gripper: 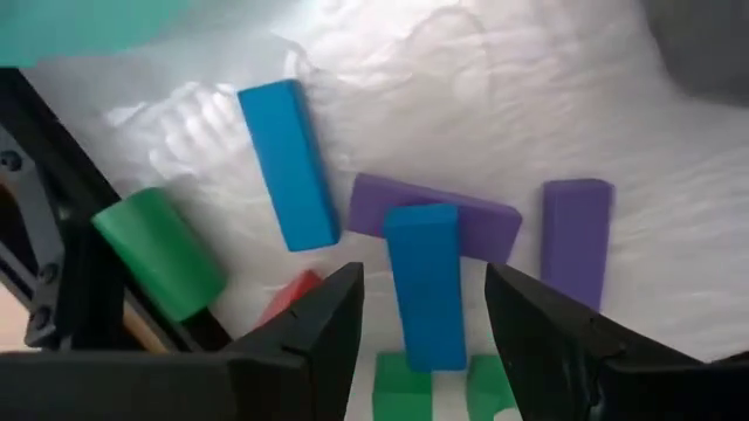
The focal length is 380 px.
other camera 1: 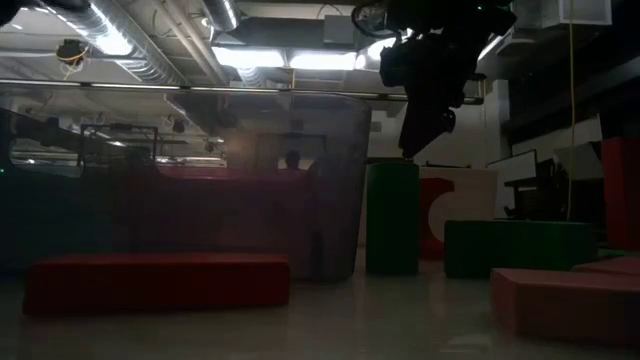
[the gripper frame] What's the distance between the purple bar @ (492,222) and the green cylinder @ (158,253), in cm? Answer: 15.3 centimeters
